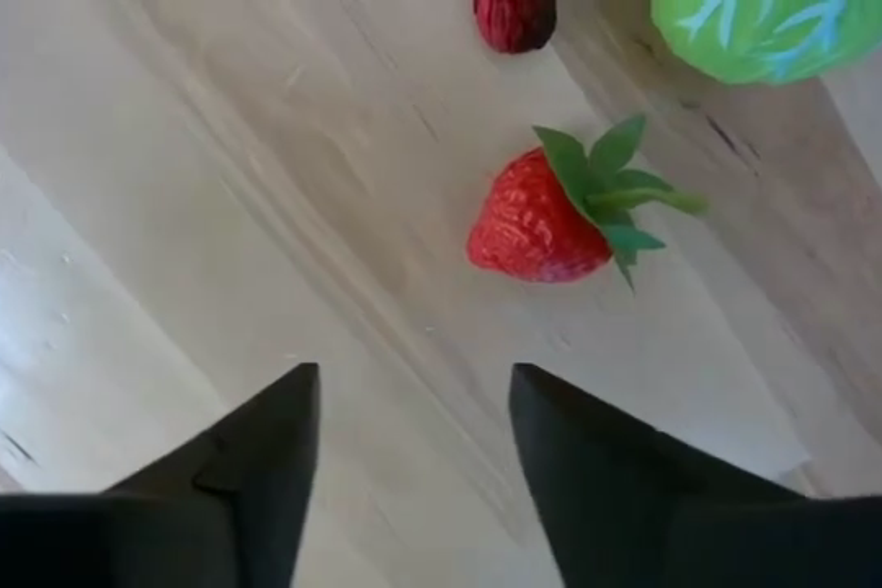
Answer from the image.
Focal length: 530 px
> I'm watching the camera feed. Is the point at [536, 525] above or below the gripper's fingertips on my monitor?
Below
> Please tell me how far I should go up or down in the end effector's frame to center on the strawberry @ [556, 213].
Up: 3.4 cm
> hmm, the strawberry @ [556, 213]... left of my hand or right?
Right
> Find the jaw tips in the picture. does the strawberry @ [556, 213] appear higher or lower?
Higher
